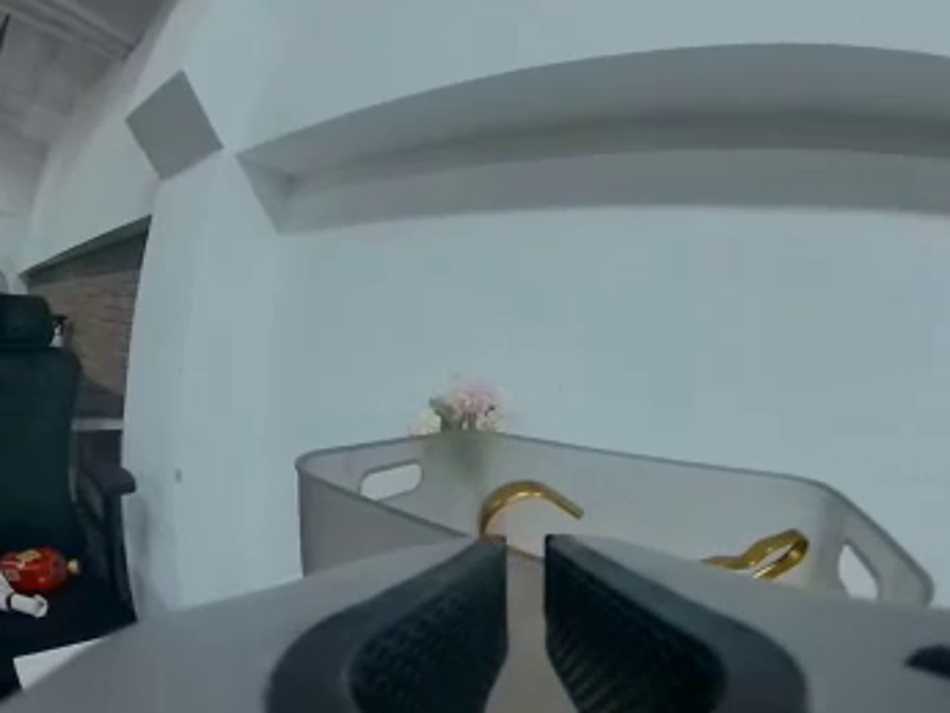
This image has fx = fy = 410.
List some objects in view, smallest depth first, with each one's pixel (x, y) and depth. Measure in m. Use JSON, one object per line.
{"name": "gold hook", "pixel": [772, 557], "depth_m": 0.277}
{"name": "white plastic basket", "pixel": [430, 491], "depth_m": 0.405}
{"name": "gold hook", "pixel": [508, 494], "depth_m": 0.439}
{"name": "pink flower", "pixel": [477, 406], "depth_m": 0.560}

